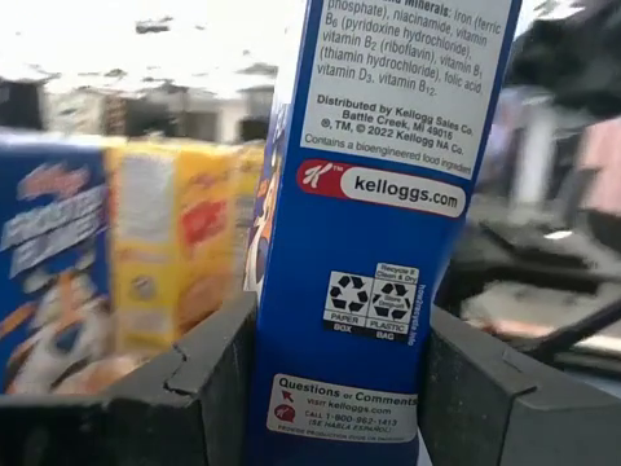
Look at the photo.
what depth is point (197, 39) at
(Unit: cm) Round it.
476
Guess how far point (117, 56) is from the lens. (Unit: cm) Round it.
474
How far is point (197, 39) away from point (527, 237) (cm)? Round it.
465
